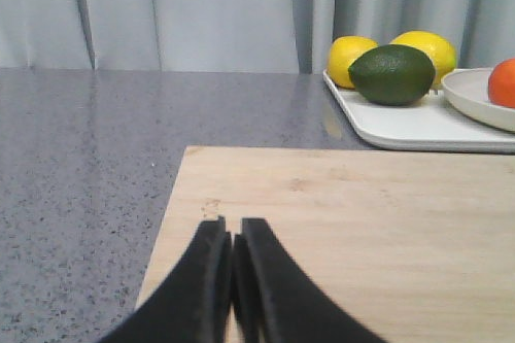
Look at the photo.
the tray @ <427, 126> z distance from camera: 19.1in
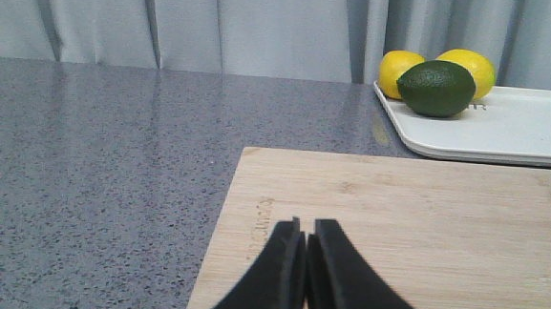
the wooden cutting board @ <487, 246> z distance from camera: 10.8in
